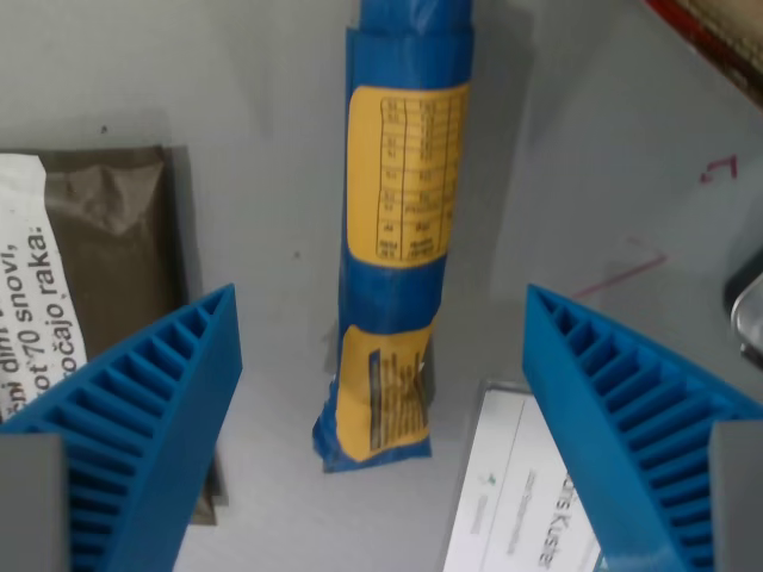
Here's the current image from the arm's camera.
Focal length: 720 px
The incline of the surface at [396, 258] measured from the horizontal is 5°.
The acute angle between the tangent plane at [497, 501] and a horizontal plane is 1°.
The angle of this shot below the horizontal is 67°.
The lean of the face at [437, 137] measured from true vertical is 62°.
